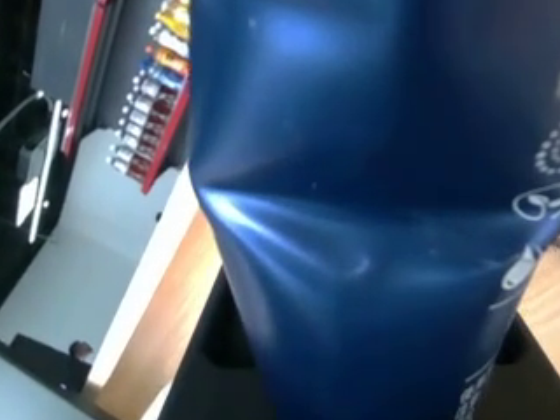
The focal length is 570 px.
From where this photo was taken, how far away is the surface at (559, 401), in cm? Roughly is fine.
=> 7 centimetres
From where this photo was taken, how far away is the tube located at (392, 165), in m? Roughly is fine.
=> 0.05 metres
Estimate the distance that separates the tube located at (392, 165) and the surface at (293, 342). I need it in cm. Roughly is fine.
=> 2 centimetres
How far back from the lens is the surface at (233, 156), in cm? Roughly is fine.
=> 6 centimetres
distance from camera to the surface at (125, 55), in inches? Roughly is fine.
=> 83 inches
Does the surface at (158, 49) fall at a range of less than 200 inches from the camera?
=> yes
